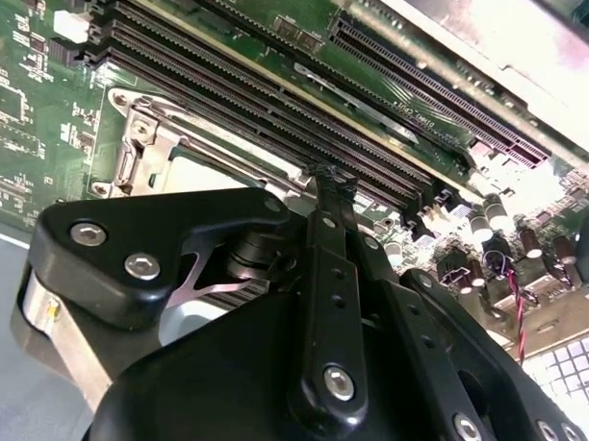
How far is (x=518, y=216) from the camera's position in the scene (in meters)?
0.166

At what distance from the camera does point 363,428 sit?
6.4 centimetres

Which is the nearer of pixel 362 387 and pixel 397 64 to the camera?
pixel 362 387

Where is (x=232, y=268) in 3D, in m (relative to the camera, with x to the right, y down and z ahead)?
(-0.018, 0.014, 0.111)

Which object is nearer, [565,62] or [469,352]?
[565,62]

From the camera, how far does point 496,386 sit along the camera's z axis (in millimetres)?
87

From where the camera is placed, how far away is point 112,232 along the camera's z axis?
0.249ft

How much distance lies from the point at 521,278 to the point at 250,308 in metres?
0.154

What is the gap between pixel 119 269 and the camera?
0.069m

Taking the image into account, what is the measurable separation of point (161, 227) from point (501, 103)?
0.070 m

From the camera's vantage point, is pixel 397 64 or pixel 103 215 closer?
pixel 103 215

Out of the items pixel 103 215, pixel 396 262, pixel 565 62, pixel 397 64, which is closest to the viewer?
pixel 565 62

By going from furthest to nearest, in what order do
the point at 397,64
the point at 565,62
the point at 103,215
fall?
1. the point at 397,64
2. the point at 103,215
3. the point at 565,62

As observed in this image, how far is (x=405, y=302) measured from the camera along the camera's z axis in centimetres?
9.2

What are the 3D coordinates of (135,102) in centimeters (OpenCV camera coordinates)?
(-6.2, -4.6, 14.8)

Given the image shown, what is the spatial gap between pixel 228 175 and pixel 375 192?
0.062 metres

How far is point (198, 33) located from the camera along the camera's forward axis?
98 mm

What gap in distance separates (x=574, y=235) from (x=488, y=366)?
0.114 metres

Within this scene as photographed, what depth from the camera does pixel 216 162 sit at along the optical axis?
16.2 cm

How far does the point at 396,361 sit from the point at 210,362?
0.128 feet

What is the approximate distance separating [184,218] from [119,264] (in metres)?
0.023

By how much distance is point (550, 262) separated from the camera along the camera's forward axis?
17.2cm

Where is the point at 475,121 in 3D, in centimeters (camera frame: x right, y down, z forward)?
(6.1, -3.4, 12.8)
